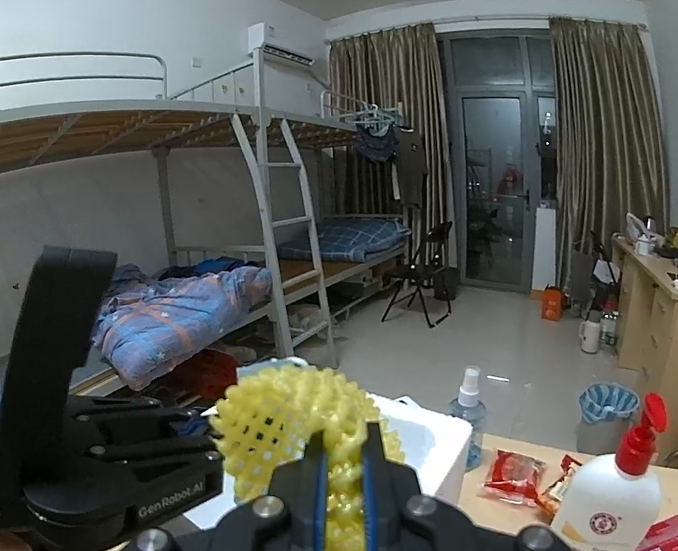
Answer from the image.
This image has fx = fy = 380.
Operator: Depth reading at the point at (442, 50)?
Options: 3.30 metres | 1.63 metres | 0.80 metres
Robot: 3.30 metres
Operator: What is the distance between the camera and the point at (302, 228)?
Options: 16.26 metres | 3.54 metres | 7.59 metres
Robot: 3.54 metres
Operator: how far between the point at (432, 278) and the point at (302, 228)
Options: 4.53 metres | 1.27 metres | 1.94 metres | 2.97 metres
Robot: 1.27 metres
